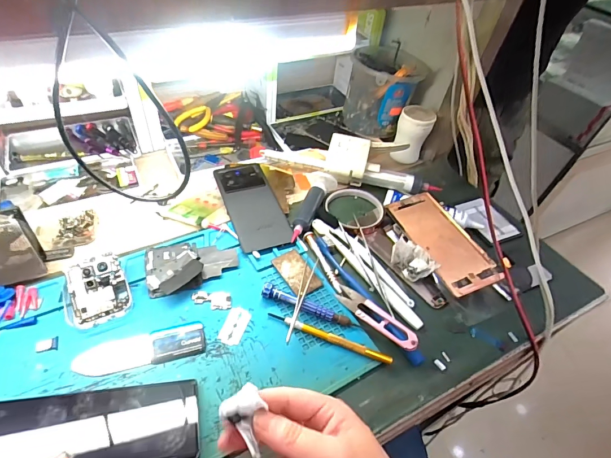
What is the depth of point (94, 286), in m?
0.38
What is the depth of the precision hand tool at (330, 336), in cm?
37.9
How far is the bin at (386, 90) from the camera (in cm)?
62.3
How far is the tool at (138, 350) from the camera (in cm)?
35.9
